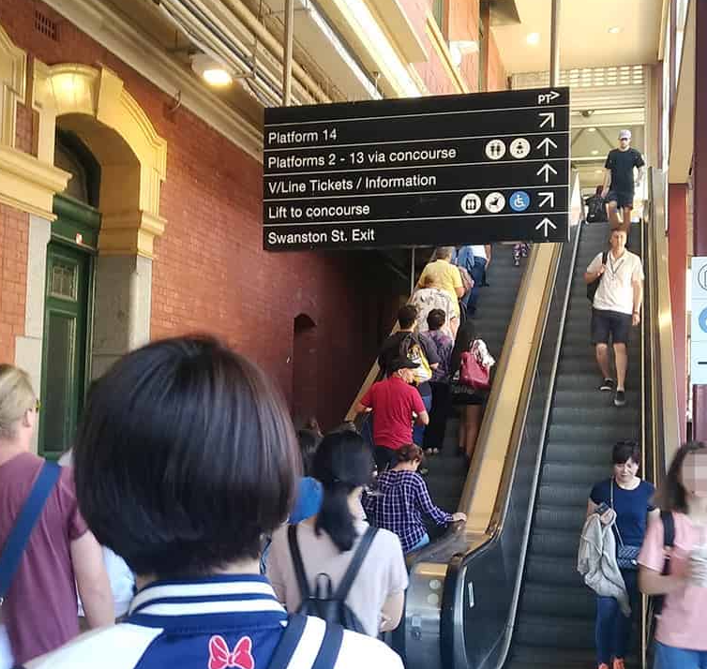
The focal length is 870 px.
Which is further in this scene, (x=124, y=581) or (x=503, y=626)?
(x=503, y=626)

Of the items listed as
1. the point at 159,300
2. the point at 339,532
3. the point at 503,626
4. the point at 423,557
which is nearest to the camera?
the point at 339,532

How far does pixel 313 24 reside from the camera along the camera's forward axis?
7420mm

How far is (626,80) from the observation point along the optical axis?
68.2ft

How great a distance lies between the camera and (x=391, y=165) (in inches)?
219

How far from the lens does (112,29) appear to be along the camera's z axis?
22.1 ft

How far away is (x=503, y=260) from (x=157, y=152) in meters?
6.12

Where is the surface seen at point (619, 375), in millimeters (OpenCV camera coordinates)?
(2533, 389, 8204)

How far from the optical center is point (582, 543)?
5.00m

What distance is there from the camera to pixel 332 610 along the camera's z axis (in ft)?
8.90

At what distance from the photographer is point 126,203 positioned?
7.18 meters

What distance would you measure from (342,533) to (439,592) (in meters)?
2.00

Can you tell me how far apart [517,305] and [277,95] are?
372 centimetres

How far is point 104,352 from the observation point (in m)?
7.05

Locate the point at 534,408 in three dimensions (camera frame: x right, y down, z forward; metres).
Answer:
(1.64, 0.66, 7.78)

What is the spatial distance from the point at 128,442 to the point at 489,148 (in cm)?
484

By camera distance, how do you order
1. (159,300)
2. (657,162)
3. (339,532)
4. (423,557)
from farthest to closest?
1. (657,162)
2. (159,300)
3. (423,557)
4. (339,532)

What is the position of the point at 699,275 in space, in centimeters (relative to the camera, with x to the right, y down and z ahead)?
(228, -39, 569)

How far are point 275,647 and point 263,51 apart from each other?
273 inches

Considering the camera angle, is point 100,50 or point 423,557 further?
point 100,50

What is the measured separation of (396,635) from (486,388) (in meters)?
3.70

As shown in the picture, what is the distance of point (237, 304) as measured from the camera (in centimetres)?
896

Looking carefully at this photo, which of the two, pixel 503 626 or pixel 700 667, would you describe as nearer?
pixel 700 667
